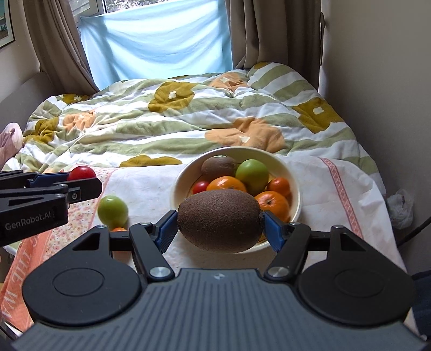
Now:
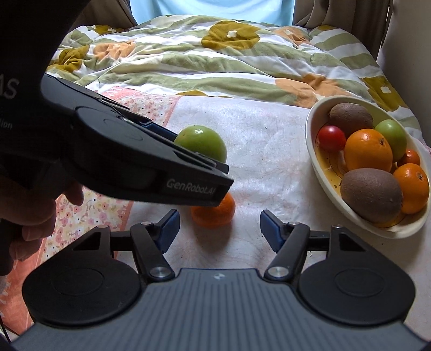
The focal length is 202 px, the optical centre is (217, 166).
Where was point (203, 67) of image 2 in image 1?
[148, 132]
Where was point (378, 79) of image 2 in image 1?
[311, 102]
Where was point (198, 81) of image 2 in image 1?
[144, 146]
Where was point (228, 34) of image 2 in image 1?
[169, 95]
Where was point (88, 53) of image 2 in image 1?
[59, 125]
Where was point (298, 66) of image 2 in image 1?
[228, 113]
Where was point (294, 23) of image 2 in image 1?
[234, 67]
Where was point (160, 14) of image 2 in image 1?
[118, 78]
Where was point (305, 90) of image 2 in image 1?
[231, 137]
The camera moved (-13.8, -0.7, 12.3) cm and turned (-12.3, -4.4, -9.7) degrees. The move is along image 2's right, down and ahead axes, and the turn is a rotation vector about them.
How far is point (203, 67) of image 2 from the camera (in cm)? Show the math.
Same point in image 1: (148, 132)
Lens distortion: too large to triangulate
Depth ≈ 64.9 cm
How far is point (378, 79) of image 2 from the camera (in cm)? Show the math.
Same point in image 1: (311, 102)
Lens distortion: too large to triangulate
Depth ≈ 59.4 cm
